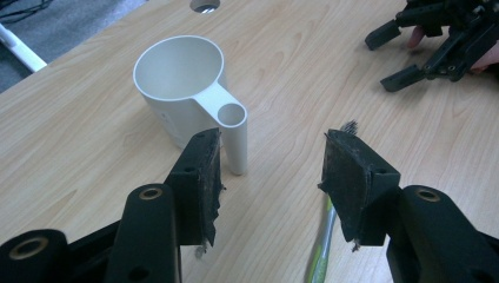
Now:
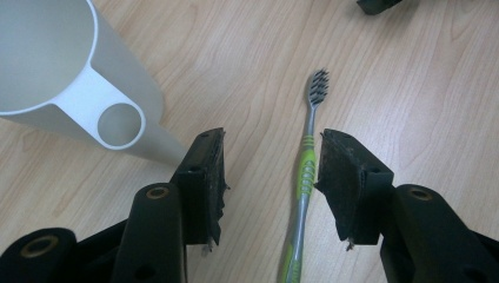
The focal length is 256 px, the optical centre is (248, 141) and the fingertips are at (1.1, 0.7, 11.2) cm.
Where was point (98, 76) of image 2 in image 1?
[221, 87]
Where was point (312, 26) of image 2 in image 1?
[346, 93]
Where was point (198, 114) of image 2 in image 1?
[255, 140]
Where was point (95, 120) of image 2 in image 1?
[217, 110]
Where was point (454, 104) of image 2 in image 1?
[457, 162]
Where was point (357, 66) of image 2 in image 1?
[379, 124]
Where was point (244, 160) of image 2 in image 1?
[287, 178]
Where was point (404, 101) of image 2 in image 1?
[416, 154]
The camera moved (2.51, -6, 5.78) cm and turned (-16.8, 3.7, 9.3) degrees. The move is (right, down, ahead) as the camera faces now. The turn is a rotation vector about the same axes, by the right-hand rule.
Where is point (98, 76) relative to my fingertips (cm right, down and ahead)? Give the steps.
Match in image 1: (221, 87)
Lens distortion: small
Without the rotation = (221, 87) rotated by (16.8, -3.7, -9.3) degrees = (184, 8)
Shift in x = 184 - 98 = 86 px
Pixels from centre = 184 - 248 = -64 px
Depth = (focal length · move right - pixels from centre · move ahead) / shift = (256 · 2.51 - (-64) · 5.78) / 86 = (642.56 - (-369.92)) / 86 = 1012.48 / 86 = 11.8 cm
Right of the camera = (x - centre x) · depth / focal length = (98 - 248) · 11.8 / 256 = -6.9 cm
Down from the camera = (y - centre y) · depth / focal length = (76 - 141) · 11.8 / 256 = -3.0 cm
Offset = (right, down, depth) - fingertips = (-6.9, -3.0, 11.8) - (1.1, 0.7, 11.2) = (-8.0, -3.7, 0.6) cm
Between the fingers? no
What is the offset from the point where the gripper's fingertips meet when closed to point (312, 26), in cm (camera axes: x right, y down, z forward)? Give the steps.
Match in image 1: (346, 93)
Lens distortion: small
Without the rotation = (346, 93) rotated by (16.8, -3.7, -9.3) degrees = (321, -5)
Shift in y = -5 - 26 = -31 px
Pixels from centre = -5 - 141 = -146 px
Depth = (focal length · move down - pixels from centre · move ahead) / shift = (256 · (-6) - (-146) · 5.78) / (-31) = (-1536 - (-843.88)) / (-31) = -692.12 / (-31) = 22.3 cm
Right of the camera = (x - centre x) · depth / focal length = (312 - 248) · 22.3 / 256 = 5.6 cm
Down from the camera = (y - centre y) · depth / focal length = (26 - 141) · 22.3 / 256 = -10.0 cm
Offset = (right, down, depth) - fingertips = (5.6, -10.0, 22.3) - (1.1, 0.7, 11.2) = (4.5, -10.7, 11.1) cm
Between the fingers? no
